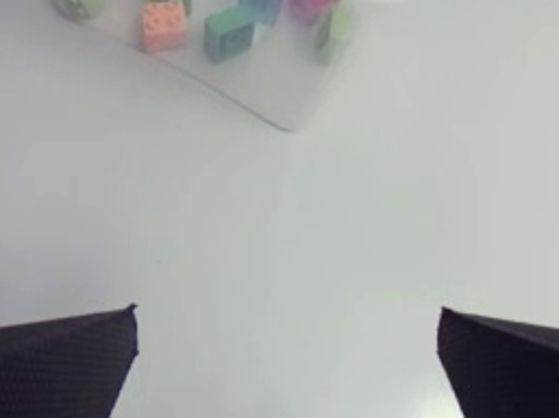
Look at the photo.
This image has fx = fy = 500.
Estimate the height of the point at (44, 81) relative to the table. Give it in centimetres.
0.0 centimetres.
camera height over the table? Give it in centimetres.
29.4 centimetres.
